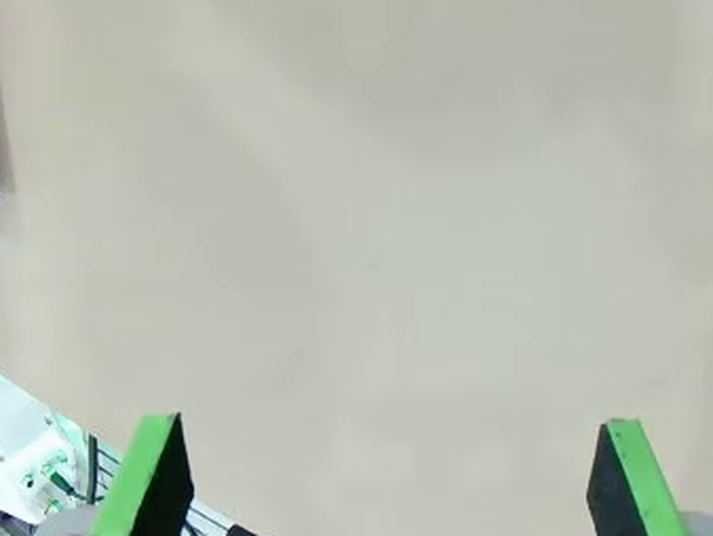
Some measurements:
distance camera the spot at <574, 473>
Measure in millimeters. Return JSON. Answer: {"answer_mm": 294}
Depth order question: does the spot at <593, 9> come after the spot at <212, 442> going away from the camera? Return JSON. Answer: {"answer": false}
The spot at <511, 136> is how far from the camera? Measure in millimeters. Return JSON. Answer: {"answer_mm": 262}
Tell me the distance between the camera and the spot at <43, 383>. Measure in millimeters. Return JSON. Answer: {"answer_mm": 558}
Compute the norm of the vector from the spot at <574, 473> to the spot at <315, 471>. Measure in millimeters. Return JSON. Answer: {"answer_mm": 148}
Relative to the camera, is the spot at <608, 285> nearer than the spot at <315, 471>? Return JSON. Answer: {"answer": true}
